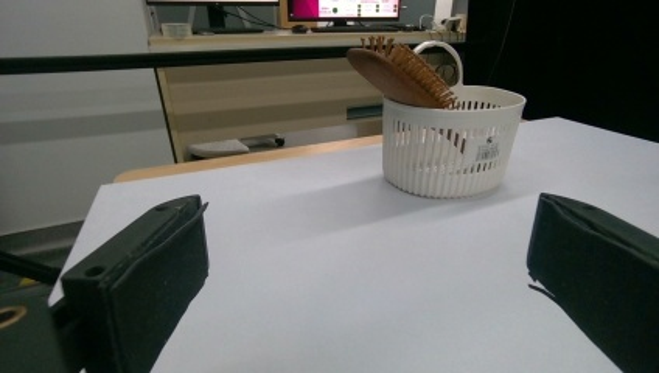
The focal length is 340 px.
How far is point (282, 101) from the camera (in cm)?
150.8
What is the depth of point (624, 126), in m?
1.233
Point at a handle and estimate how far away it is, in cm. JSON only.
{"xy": [437, 44], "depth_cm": 39.9}
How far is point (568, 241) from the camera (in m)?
0.080
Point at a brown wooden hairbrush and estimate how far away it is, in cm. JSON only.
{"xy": [387, 62], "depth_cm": 29.7}
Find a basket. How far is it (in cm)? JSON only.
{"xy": [446, 146], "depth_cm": 34.3}
